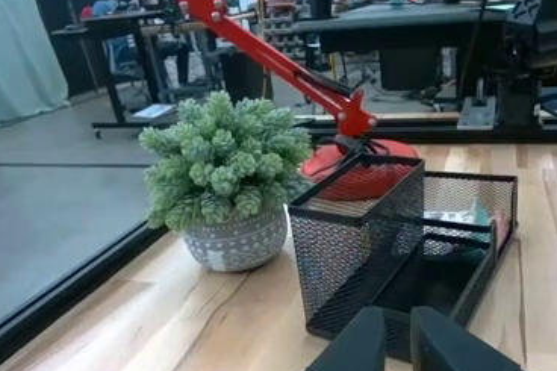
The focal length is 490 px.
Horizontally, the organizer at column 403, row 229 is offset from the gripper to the right.
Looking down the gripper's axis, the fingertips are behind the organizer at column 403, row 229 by 240mm.
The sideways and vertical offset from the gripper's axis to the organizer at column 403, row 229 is 26mm right and 60mm down.
